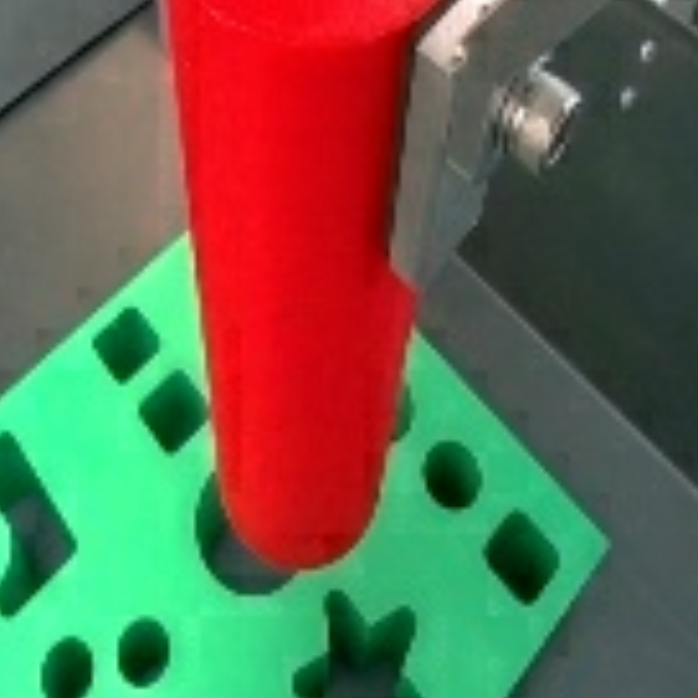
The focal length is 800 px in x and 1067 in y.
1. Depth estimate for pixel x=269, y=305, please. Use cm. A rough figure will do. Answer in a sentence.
Measured from the camera, pixel x=269, y=305 is 15cm away.
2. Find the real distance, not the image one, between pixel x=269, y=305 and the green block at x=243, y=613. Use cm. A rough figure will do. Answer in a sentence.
The straight-line distance between pixel x=269, y=305 and the green block at x=243, y=613 is 22cm.
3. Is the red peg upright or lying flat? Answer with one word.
Upright
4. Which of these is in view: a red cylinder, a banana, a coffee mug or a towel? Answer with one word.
Cylinder
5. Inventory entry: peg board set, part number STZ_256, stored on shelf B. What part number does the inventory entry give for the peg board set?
The part number is STZ_256.
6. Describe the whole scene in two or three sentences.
A red, rounded peg is held by a metal gripper above a green board with holes of different shapes, including round, square and star-like ones. The board lies on a dull grey-brown surface, with a dark panel behind it on the right.
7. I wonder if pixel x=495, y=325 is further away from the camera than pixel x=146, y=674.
Yes.
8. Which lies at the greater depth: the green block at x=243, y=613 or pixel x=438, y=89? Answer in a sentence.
Of the green block at x=243, y=613 and pixel x=438, y=89, the more remote from the camera is the green block at x=243, y=613.
